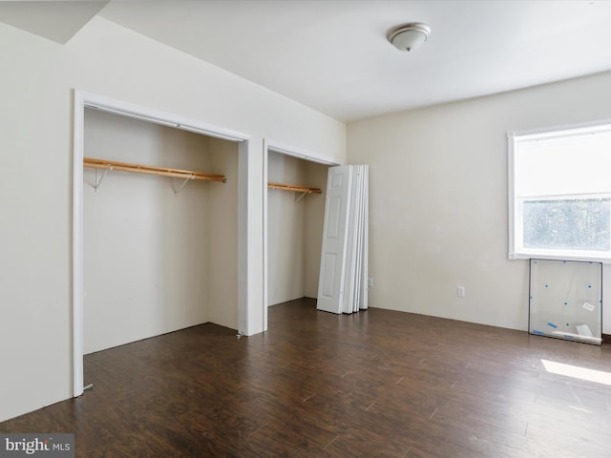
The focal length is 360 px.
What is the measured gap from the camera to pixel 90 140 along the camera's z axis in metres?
3.31

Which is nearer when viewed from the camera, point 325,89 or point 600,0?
point 600,0

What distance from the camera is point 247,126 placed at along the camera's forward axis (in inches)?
148

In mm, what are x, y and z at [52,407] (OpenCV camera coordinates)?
(-1656, 1170, 2320)

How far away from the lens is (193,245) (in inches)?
165

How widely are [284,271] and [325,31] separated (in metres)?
3.51

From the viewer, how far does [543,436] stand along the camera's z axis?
203 cm

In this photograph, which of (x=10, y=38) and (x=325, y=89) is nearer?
(x=10, y=38)

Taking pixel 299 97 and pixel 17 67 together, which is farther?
pixel 299 97

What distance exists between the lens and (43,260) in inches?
92.4

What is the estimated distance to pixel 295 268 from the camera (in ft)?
18.7

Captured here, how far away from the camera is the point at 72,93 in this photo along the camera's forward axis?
2.46m

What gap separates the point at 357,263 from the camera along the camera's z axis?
4.96 meters

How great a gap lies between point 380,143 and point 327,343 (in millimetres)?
2936

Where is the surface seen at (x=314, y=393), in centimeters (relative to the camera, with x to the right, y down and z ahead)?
(6, 117, 252)

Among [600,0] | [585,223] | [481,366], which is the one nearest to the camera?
[600,0]

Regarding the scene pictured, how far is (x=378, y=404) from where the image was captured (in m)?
2.38

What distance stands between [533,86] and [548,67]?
523 mm

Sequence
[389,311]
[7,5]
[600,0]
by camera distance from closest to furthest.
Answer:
[7,5] < [600,0] < [389,311]

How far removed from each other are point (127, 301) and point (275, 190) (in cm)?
257

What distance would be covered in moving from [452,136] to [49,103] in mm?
4137

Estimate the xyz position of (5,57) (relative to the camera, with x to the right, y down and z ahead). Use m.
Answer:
(-1.85, -1.06, 2.19)

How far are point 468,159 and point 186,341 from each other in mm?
3858
